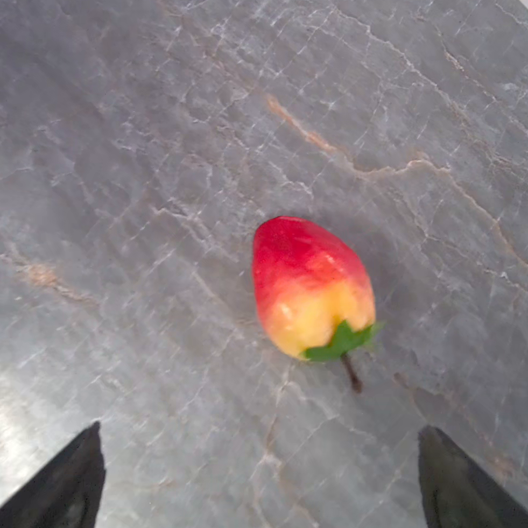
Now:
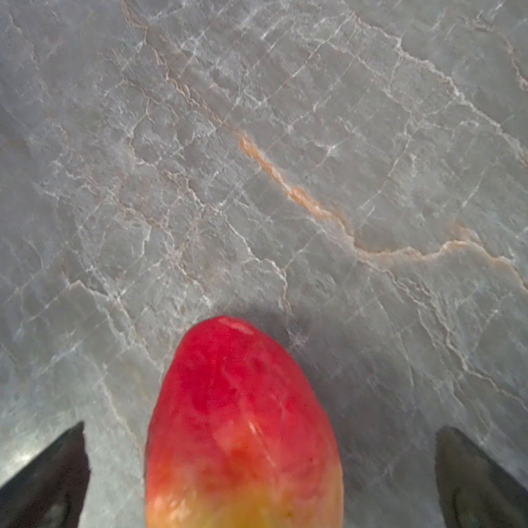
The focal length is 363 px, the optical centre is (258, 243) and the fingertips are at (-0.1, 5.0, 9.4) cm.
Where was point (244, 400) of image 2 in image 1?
[317, 247]
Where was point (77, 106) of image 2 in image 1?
[135, 80]
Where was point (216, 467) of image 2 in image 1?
[310, 278]
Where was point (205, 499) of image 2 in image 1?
[307, 294]
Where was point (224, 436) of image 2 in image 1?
[310, 264]
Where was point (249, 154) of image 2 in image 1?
[275, 110]
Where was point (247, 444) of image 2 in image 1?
[325, 265]
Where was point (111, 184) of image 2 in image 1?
[175, 138]
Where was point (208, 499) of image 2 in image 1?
[309, 294]
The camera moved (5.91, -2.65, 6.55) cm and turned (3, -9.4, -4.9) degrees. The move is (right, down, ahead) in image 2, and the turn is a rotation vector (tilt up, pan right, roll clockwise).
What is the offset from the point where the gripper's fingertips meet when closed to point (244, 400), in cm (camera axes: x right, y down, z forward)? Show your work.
Match in image 1: (317, 247)
Lens distortion: small
Corrected for the turn = (317, 247) rotated by (-3, 9.4, 4.9) degrees = (379, 274)
Shift in x = 379 − 244 = 135 px
Pixels from centre = 379 − 258 = 121 px
Depth = (focal length × move right − pixels from centre × move ahead) / shift = (363 × 5.91 − 121 × 6.55) / 135 = (2145.33 − 792.55) / 135 = 1352.78 / 135 = 10.0 cm
Right of the camera ≈ -0.4 cm
Down from the camera ≈ 4.1 cm
Offset = (right, down, depth) − fingertips = (-0.4, 4.1, 10.0) − (-0.1, 5.0, 9.4) = (-0.3, -0.9, 0.6) cm
Between the fingers? maybe
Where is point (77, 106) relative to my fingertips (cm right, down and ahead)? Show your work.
Match in image 1: (135, 80)
Lens distortion: small
Corrected for the turn = (135, 80) rotated by (-3, 9.4, 4.9) degrees = (213, 101)
Shift in x = 213 − 77 = 136 px
Pixels from centre = 213 − 258 = -45 px
Depth = (focal length × move right − pixels from centre × move ahead) / shift = (363 × 5.91 − (-45) × 6.55) / 136 = (2145.33 − (-294.75)) / 136 = 2440.08 / 136 = 17.9 cm
Right of the camera ≈ -9.0 cm
Down from the camera ≈ -6.3 cm
Offset = (right, down, depth) − fingertips = (-9.0, -6.3, 17.9) − (-0.1, 5.0, 9.4) = (-8.9, -11.3, 8.5) cm
Between the fingers? no
